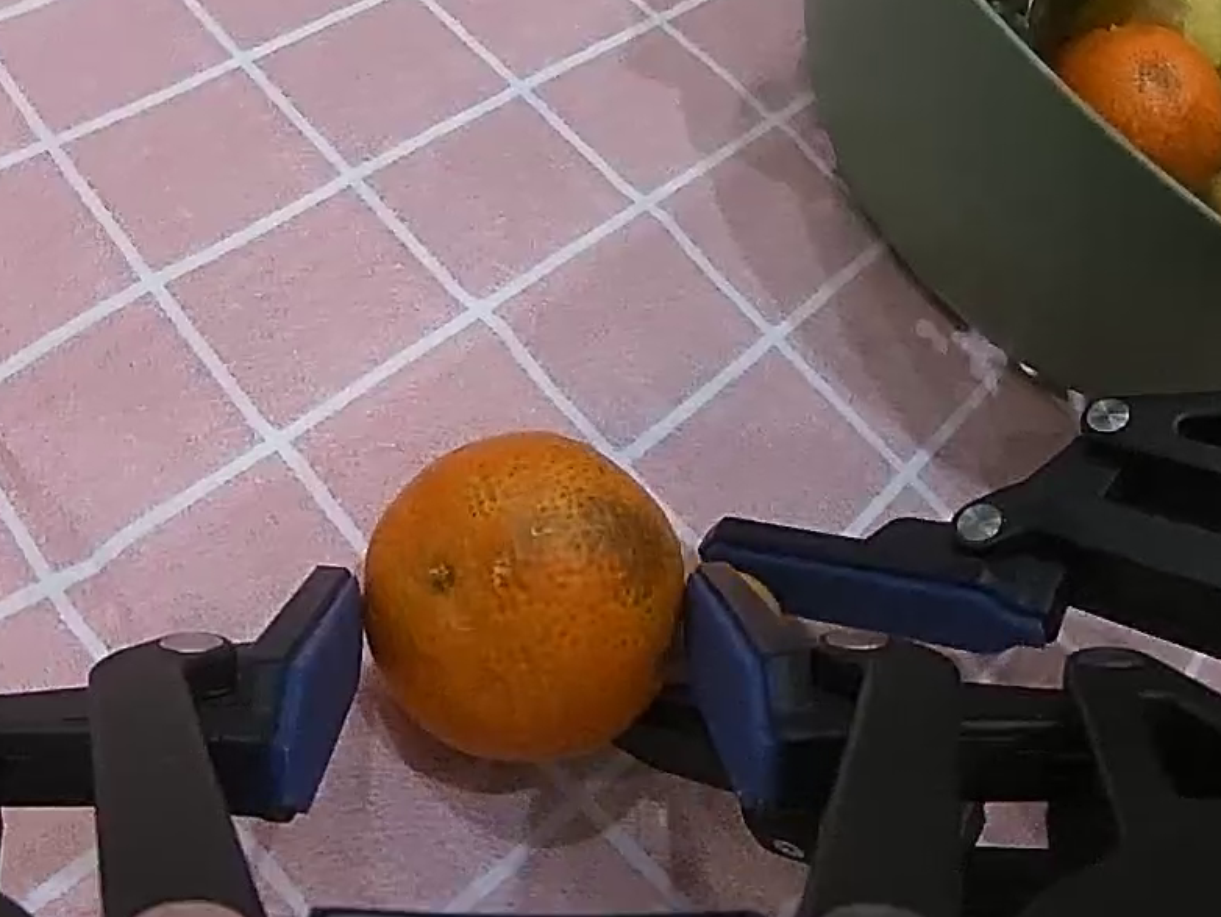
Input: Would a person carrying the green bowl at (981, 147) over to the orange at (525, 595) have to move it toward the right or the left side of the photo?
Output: Left
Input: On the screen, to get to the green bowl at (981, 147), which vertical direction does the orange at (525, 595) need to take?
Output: Up
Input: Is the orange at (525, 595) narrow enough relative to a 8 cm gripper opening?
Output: Yes
